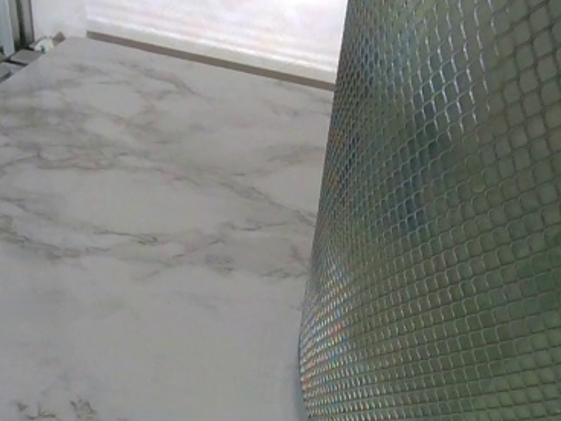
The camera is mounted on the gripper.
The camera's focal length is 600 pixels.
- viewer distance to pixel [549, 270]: 104 mm
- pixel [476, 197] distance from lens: 111 mm
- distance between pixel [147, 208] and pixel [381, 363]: 197 mm
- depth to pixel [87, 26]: 505 mm
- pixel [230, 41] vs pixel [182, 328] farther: Pixel [230, 41]
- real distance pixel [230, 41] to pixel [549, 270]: 422 mm
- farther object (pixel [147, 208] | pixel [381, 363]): Pixel [147, 208]
